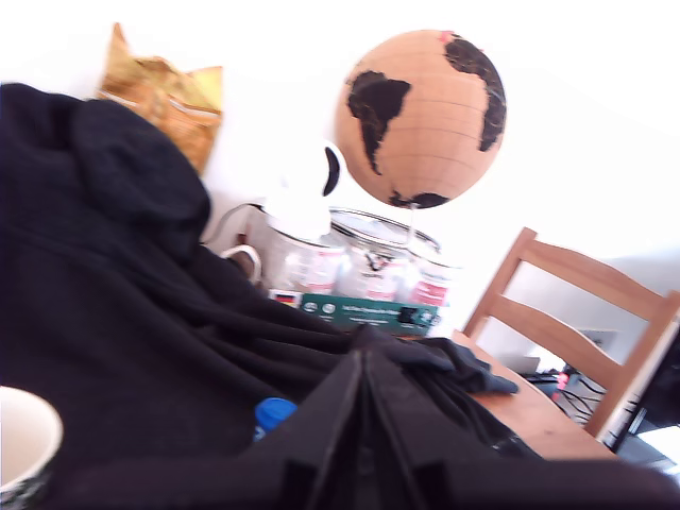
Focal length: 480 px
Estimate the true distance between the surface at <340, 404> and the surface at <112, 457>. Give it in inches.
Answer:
13.1 inches
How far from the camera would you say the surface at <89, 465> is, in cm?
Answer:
34.3 centimeters
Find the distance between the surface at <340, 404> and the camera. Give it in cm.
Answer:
9.9 centimeters
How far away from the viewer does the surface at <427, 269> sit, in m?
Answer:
0.819 meters
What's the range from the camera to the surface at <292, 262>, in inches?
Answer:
26.3 inches
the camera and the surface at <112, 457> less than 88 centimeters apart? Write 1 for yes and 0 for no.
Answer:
1
